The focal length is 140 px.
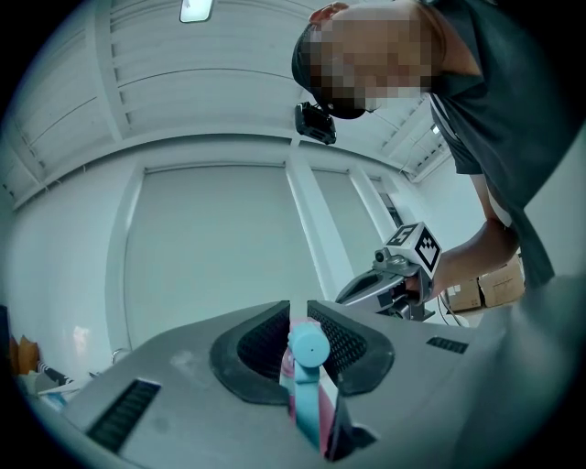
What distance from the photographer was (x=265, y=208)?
1273 millimetres

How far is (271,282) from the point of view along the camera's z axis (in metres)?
1.007

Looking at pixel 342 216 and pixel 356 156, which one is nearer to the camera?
pixel 342 216

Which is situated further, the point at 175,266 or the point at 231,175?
the point at 231,175

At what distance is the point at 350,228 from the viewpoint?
1509mm

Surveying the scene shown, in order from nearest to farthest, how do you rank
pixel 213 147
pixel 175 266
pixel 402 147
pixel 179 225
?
pixel 175 266 → pixel 179 225 → pixel 213 147 → pixel 402 147

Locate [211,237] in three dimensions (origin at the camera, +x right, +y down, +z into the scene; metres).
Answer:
(-0.655, 0.027, 0.993)

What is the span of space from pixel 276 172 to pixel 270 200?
0.432m

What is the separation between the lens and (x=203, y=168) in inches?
48.65

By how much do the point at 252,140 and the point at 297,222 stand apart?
41.34 inches

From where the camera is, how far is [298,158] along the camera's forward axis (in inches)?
58.79

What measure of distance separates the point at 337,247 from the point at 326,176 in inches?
44.27

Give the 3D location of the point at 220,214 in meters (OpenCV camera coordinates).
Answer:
(-0.635, -0.167, 1.097)

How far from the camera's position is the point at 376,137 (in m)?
1.799

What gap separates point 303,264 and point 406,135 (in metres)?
2.630

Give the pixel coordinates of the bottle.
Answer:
(309, 360)

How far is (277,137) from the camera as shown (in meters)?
1.467

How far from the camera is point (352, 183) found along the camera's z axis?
193.6 centimetres
